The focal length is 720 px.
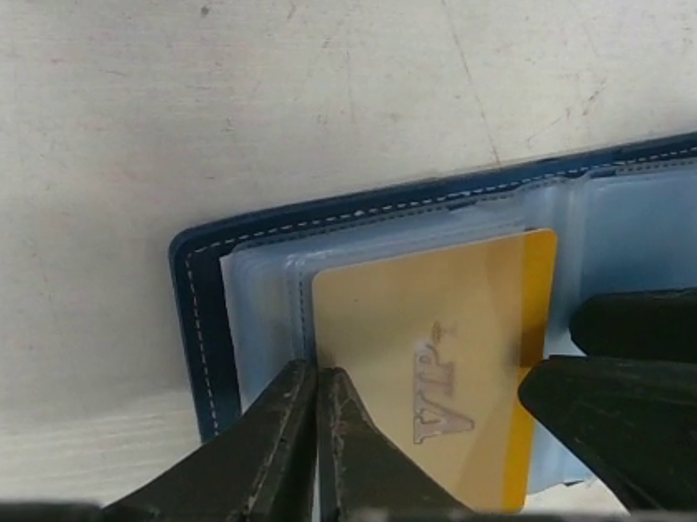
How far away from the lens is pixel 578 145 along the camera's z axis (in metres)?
0.162

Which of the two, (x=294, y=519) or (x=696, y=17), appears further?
(x=696, y=17)

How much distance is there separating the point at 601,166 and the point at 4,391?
0.137 meters

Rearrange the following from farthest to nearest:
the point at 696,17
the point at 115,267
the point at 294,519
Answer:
1. the point at 696,17
2. the point at 115,267
3. the point at 294,519

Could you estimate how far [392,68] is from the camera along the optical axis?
138 millimetres

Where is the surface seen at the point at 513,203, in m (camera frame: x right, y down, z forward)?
(0.036, -0.013, 0.159)

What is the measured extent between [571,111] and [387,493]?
0.349 ft

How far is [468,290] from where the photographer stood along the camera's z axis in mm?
158

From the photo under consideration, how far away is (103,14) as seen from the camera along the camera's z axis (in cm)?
11.6

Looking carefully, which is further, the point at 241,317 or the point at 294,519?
the point at 241,317

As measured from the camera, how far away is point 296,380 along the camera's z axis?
0.129 m

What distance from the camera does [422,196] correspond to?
0.153m

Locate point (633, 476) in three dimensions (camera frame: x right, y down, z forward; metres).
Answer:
(0.060, 0.045, 0.148)

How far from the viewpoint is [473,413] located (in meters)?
0.173

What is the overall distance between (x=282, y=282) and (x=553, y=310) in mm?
70

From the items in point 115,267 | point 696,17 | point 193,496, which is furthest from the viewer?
point 696,17

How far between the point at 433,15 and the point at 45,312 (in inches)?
3.63

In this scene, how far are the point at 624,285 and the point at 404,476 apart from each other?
112 mm

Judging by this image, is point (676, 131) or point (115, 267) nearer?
point (115, 267)

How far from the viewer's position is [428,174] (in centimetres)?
15.2

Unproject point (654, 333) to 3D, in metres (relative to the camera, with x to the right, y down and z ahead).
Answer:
(0.071, 0.017, 0.165)

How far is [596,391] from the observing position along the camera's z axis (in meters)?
0.147

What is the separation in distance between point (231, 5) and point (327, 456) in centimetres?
7.6
